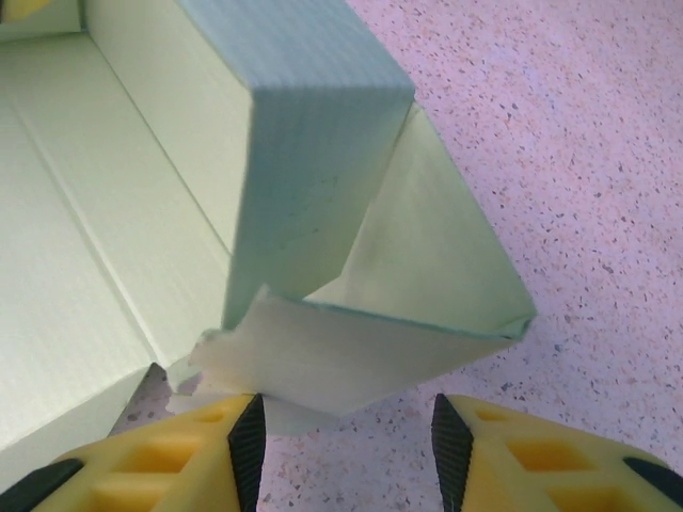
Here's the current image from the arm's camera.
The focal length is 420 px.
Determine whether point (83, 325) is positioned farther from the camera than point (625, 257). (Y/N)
N
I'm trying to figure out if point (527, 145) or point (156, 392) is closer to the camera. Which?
point (156, 392)
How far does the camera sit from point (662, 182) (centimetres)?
26 centimeters
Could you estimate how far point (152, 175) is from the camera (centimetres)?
16 centimeters
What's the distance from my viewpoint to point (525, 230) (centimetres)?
22 centimeters
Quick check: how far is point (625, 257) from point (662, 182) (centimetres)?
7 centimeters
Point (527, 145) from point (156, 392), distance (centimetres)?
23 centimeters
